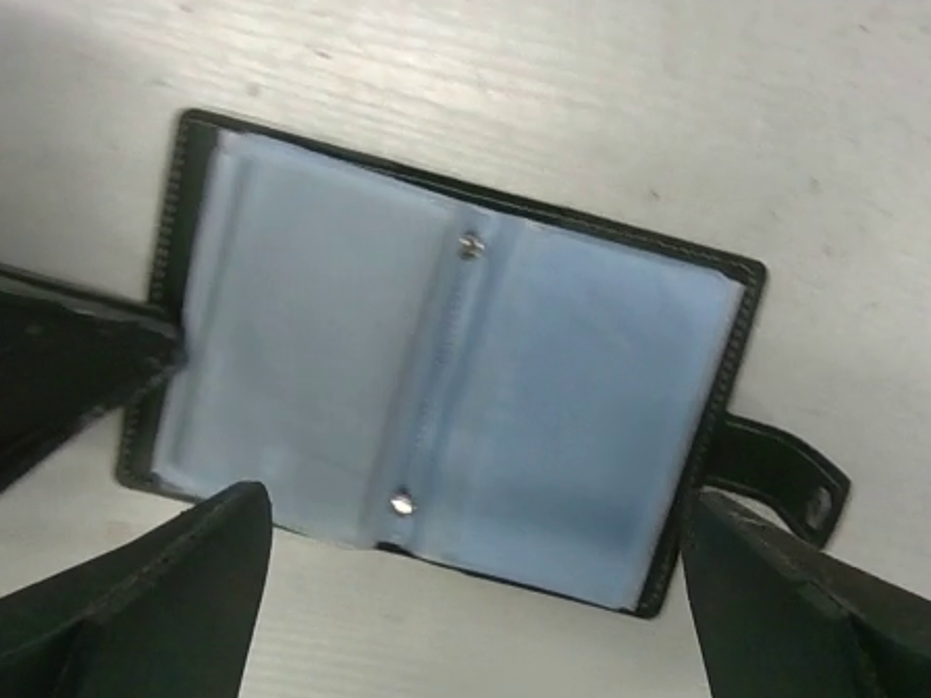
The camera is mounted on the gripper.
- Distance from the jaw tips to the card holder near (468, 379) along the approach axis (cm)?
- 6.3 cm
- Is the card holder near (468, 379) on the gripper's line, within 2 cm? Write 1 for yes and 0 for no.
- 0
